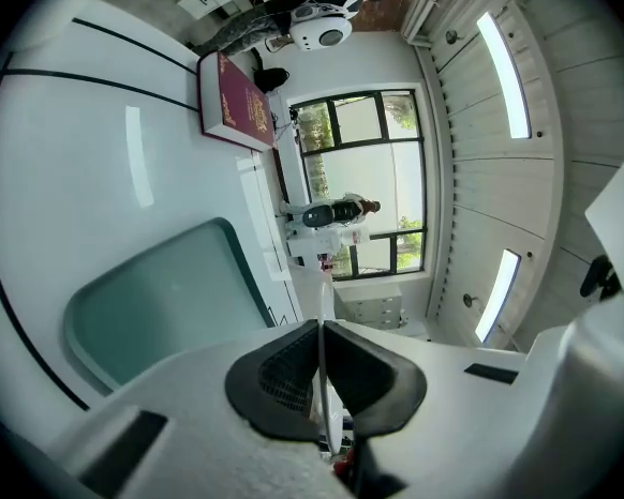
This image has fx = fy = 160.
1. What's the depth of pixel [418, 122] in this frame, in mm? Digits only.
2055
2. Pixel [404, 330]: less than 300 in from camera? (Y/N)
Y
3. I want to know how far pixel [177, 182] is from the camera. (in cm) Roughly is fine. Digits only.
16
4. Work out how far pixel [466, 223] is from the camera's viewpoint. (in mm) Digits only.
1908
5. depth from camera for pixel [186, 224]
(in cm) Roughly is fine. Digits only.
18
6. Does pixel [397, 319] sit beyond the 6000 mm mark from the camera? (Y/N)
N
